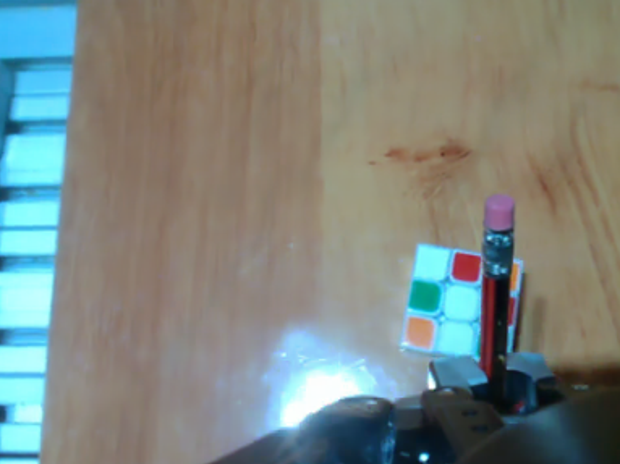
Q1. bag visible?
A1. no

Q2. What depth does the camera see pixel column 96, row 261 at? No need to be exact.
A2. about 46 centimeters

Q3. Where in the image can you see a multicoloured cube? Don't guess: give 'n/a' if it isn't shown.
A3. column 445, row 304

